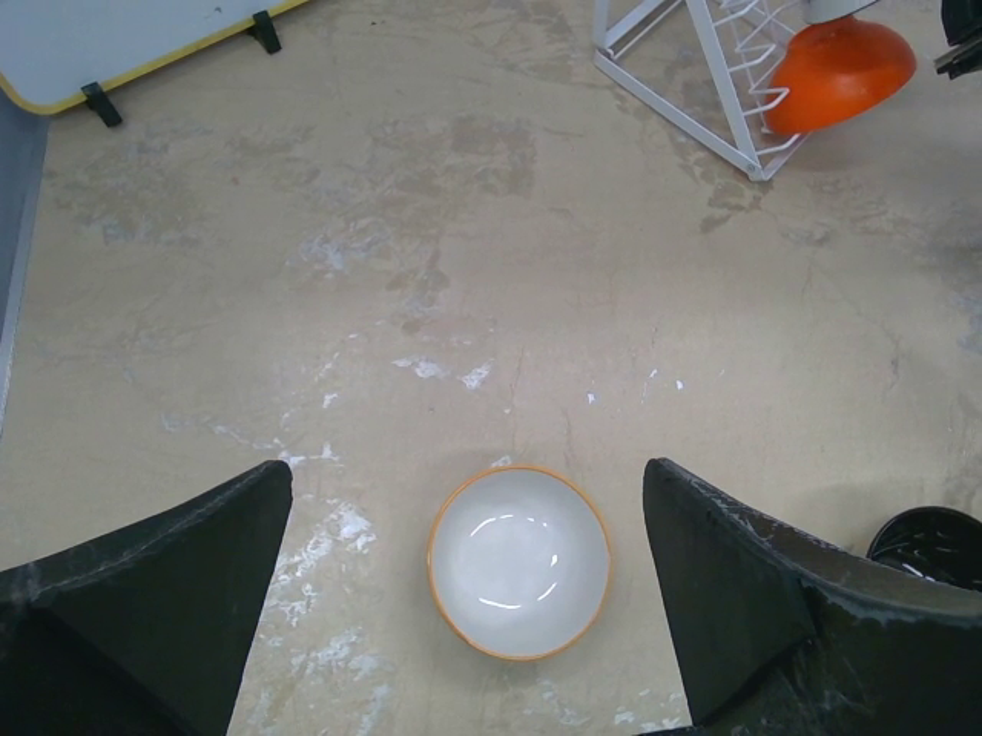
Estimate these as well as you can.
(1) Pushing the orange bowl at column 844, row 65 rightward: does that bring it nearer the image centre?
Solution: no
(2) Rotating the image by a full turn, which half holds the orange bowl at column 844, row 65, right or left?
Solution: right
